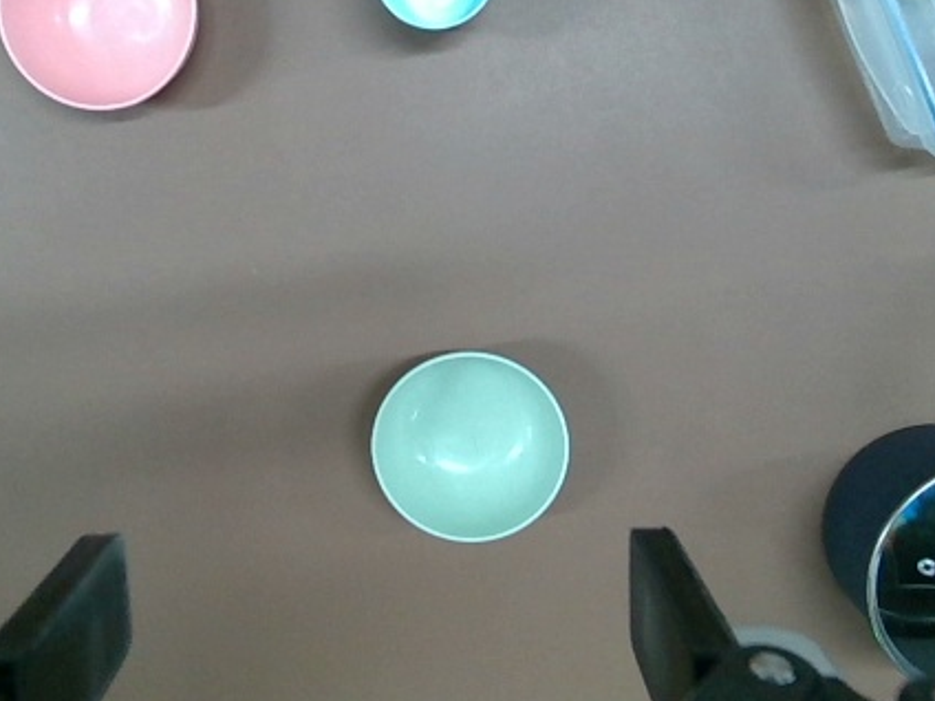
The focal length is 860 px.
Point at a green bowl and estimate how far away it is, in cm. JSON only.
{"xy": [468, 426], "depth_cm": 62.4}
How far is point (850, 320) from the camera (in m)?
0.610
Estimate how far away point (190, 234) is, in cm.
62.2
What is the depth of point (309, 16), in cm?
60.1
